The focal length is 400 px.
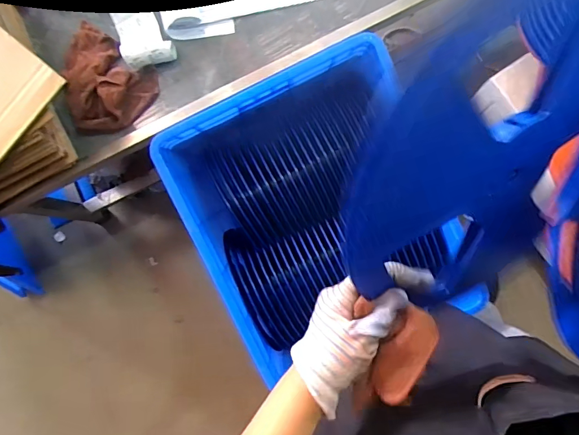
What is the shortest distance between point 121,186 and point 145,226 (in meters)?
0.15

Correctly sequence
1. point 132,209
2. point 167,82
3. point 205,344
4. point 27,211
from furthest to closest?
point 205,344
point 132,209
point 27,211
point 167,82

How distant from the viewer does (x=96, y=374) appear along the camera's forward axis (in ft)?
4.19

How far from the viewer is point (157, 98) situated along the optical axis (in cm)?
81.0

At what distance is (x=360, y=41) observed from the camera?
74.5 centimetres

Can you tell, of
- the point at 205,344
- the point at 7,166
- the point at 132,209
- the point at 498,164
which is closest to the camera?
the point at 498,164

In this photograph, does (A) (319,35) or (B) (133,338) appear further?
(B) (133,338)

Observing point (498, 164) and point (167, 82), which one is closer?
point (498, 164)

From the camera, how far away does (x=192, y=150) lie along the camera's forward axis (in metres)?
0.92

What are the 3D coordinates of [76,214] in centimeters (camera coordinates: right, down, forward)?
(-61.9, -0.9, 115.6)

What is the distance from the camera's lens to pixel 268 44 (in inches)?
32.73

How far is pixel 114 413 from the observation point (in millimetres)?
1372

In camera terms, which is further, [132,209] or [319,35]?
[132,209]

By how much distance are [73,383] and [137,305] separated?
324 millimetres

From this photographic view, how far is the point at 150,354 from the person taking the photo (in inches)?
50.79

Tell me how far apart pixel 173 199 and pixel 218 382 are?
0.90 m

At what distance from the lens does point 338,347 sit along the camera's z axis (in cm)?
33.8

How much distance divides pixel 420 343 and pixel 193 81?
0.69 m

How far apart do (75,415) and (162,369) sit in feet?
1.08

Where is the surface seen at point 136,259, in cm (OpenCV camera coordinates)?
(-48.7, 13.2, 126.8)

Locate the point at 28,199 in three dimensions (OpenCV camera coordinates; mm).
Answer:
(-642, -44, 977)

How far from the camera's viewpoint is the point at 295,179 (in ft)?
2.77

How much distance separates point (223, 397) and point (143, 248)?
0.63 m
